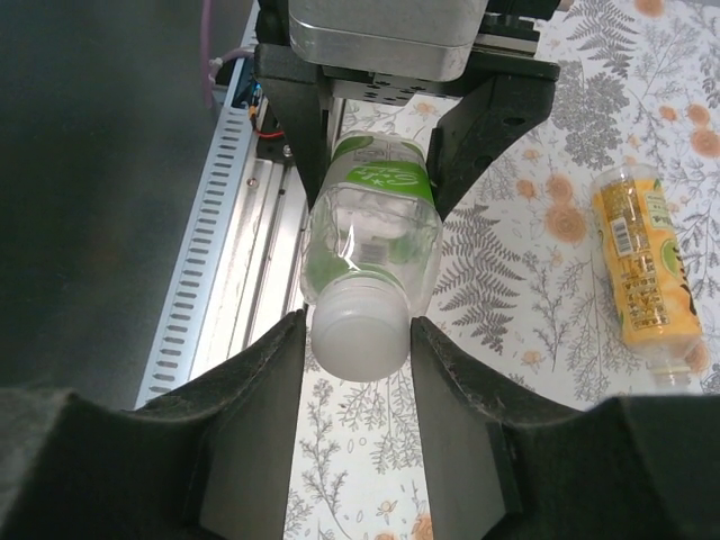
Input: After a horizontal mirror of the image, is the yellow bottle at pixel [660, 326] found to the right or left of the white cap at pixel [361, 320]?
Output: Left.
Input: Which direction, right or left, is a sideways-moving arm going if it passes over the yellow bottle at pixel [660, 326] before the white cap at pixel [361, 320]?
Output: Left.
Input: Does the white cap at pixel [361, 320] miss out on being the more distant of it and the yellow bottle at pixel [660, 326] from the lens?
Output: Yes.
